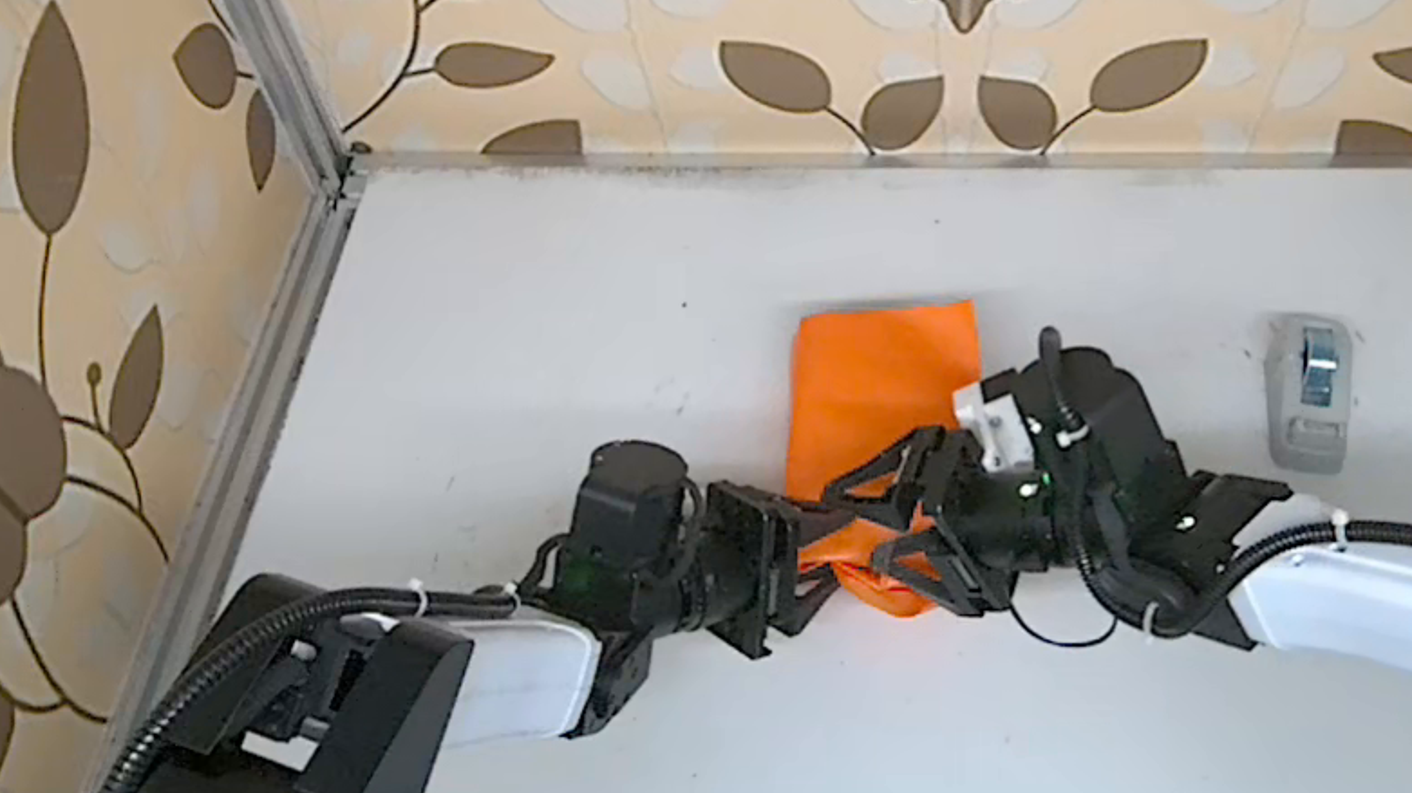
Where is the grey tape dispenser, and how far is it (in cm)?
(1306, 356), 102.1 cm
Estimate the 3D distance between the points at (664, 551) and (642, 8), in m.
0.544
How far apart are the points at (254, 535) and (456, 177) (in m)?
0.380
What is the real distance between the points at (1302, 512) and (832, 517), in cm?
30.1
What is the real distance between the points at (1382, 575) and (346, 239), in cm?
93.6
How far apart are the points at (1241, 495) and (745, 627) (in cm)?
33.4
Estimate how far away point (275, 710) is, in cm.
52.1
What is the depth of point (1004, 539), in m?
0.754
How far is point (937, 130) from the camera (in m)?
1.242
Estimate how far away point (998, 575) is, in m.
0.775
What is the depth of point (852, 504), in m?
0.804
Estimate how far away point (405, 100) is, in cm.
121.2
